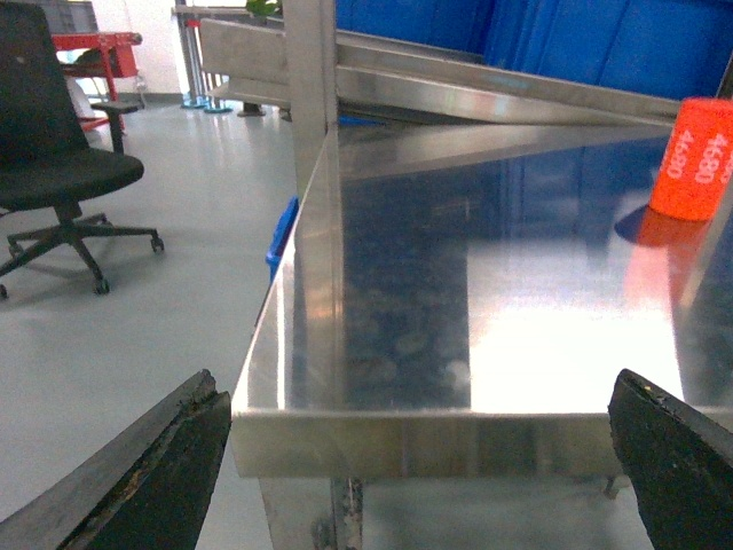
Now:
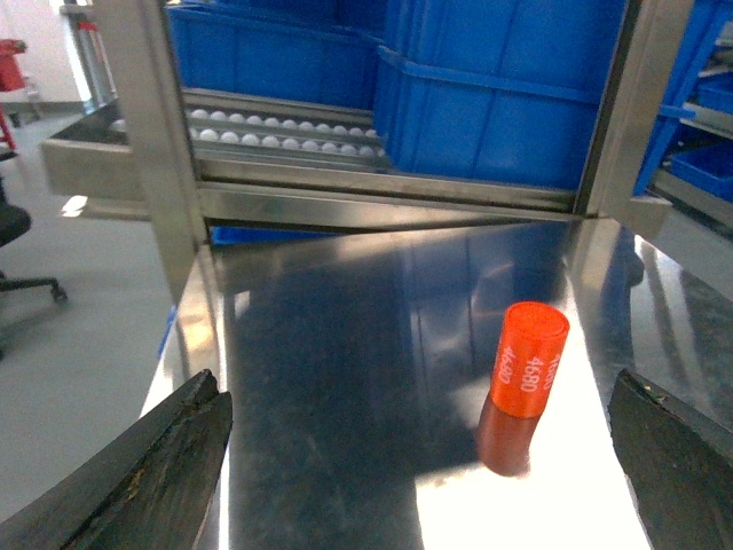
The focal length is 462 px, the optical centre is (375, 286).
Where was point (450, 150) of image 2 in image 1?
[576, 56]
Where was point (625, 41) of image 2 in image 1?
out of view
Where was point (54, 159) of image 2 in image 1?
[209, 36]
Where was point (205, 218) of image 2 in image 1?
[338, 98]
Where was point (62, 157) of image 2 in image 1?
[217, 34]
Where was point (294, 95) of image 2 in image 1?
[405, 36]
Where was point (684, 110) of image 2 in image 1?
out of view
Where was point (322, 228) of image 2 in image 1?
[446, 117]
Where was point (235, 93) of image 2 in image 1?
[351, 31]
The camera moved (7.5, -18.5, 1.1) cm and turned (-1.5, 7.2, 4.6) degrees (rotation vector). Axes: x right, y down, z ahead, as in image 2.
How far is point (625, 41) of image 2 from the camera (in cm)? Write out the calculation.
Match in image 1: out of view, so can't triangulate
Depth: about 58.9 cm
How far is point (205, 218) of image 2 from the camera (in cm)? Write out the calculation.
Match in image 1: (338, 98)
Lens distortion: small
Corrected for the turn = (338, 98) rotated by (1.5, -7.2, -4.6) degrees = (262, 86)
Disparity in y = 86 - 218 = -132 px
Pixels from centre = 86 - 286 = -200 px
Depth = (focal length * move down - pixels from centre * move ahead) / disparity = (462 * (-18.5) - (-200) * 1.1) / (-132) = (-8547 - (-220)) / (-132) = -8327 / (-132) = 63.1 cm
